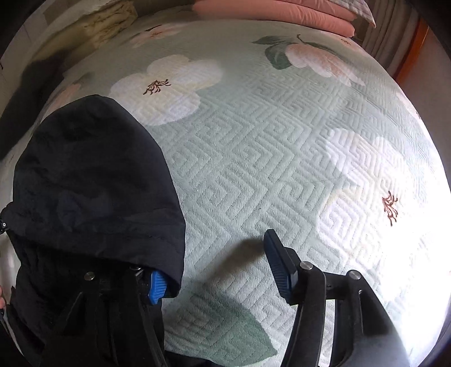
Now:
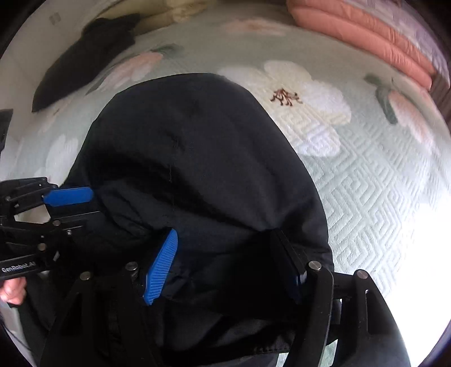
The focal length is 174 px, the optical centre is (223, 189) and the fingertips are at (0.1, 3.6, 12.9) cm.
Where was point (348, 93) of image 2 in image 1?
[227, 59]
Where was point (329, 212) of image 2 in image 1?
[181, 162]
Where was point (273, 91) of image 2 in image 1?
[147, 85]
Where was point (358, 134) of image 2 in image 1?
[225, 88]
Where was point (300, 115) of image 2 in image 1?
[165, 95]
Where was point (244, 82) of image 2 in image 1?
[127, 87]
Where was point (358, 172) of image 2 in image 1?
[219, 119]
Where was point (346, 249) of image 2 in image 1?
[206, 191]
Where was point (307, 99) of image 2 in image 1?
[177, 79]
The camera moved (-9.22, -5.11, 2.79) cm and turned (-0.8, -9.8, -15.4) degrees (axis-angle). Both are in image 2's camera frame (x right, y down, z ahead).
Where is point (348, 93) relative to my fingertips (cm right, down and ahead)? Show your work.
Match in image 1: (227, 59)
Lens distortion: too large to triangulate
Depth by eye ≈ 17.9 cm
Right of the camera ≈ 18.7 cm
Down from the camera ≈ -14.2 cm
From the fingertips = (right, down, depth) - fingertips = (18.7, -14.2, 17.9) - (0.1, 3.6, 12.9) = (18.6, -17.8, 5.0) cm
Between the fingers? no
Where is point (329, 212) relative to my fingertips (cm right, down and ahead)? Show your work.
Match in image 1: (181, 162)
Lens distortion: too large to triangulate
Depth by eye ≈ 12.5 cm
Right of the camera ≈ 8.8 cm
Down from the camera ≈ 2.0 cm
From the fingertips = (right, down, depth) - fingertips = (8.8, 2.0, 12.5) - (0.1, 3.6, 12.9) = (8.7, -1.6, -0.4) cm
Between the fingers? no
